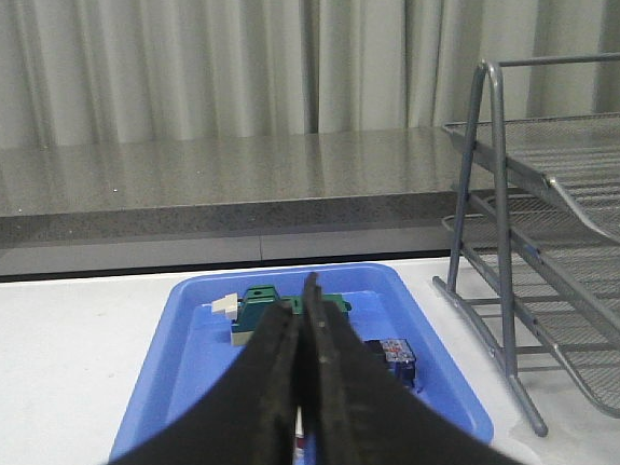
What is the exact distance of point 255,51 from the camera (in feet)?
3.85

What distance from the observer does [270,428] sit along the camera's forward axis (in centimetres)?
6.7

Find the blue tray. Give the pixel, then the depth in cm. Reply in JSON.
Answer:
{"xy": [196, 338], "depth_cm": 55.2}

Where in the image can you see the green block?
[267,310]

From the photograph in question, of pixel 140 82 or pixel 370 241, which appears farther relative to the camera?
pixel 140 82

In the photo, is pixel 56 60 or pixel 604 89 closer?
pixel 56 60

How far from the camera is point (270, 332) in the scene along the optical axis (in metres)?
0.10

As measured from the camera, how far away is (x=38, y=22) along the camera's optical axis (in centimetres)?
110.5

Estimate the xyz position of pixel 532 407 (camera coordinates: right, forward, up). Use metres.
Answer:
(0.168, 0.414, -0.132)

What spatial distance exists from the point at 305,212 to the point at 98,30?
73.3 centimetres

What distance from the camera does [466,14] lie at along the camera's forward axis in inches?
46.79

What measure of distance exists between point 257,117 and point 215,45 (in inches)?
7.06

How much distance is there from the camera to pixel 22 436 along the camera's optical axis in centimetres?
42.8

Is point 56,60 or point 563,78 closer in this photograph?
point 56,60

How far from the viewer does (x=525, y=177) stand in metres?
0.41

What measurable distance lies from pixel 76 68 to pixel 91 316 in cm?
77.6

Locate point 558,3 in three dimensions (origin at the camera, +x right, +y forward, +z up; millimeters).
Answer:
(559, 1209, 516)

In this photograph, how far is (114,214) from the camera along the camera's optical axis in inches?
27.25

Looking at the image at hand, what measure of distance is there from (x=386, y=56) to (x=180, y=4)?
459 millimetres
